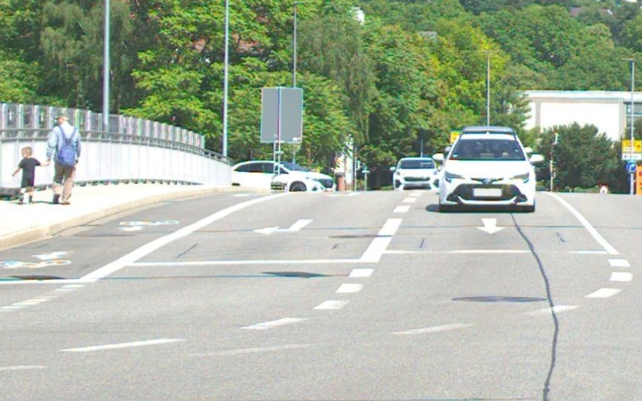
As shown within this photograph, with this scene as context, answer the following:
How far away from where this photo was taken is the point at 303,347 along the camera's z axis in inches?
821

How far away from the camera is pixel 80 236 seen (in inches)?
1606

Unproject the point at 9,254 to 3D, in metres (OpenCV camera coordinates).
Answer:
(-4.16, 0.71, 36.92)

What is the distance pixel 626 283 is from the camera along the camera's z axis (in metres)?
30.1

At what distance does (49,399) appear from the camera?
16.7 m

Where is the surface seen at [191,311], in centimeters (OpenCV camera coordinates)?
(-119, 102, 2540)

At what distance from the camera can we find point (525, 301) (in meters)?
26.7

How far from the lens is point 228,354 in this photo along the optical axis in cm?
2017

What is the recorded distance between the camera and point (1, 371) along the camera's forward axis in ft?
61.2

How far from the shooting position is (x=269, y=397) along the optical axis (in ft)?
55.4

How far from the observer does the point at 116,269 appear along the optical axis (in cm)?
3323
